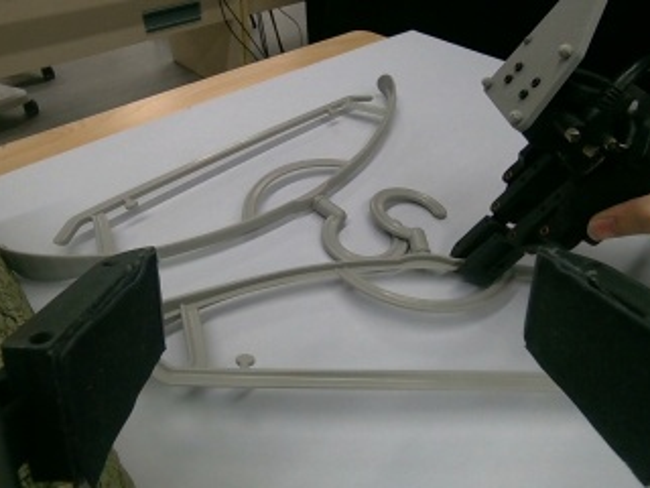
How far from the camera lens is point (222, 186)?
37.6 centimetres

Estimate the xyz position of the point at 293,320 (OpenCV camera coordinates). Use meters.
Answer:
(-0.020, 0.048, 0.278)

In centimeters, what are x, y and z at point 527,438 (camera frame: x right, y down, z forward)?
(10.4, 10.0, 23.3)

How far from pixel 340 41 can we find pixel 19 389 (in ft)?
2.341

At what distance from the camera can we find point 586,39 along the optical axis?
0.212 metres

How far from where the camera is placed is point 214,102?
487mm

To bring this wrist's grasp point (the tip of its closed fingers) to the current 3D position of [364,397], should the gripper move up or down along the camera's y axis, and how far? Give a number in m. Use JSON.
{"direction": "down", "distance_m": 0.077}

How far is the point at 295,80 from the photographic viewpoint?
1.770 ft

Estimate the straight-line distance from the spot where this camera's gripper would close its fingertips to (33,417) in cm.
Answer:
7.2

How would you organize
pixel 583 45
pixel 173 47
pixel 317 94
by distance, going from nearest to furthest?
pixel 583 45, pixel 317 94, pixel 173 47

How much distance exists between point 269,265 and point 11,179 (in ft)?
0.829

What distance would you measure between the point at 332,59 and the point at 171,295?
426 millimetres

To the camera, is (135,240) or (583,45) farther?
(135,240)

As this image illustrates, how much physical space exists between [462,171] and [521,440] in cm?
24.3

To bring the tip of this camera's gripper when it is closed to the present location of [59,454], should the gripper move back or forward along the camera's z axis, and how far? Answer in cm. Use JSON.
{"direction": "back", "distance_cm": 5.2}

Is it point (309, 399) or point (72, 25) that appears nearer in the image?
point (309, 399)

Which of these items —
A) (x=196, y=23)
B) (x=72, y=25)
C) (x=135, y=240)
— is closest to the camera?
(x=135, y=240)

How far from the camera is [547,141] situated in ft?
0.805

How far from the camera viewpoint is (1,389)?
0.197 feet

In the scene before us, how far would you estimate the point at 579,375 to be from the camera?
0.276 ft

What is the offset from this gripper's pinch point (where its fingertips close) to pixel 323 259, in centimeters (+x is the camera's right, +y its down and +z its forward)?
(-0.4, 0.4, 20.6)

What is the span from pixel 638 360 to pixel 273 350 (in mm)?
212

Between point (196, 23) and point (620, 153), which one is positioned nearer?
point (620, 153)

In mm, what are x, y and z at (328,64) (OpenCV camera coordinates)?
(3, -235, 577)

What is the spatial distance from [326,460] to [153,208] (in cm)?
23.6

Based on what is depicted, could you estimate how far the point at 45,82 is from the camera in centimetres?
179.5

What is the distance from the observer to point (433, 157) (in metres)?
0.425
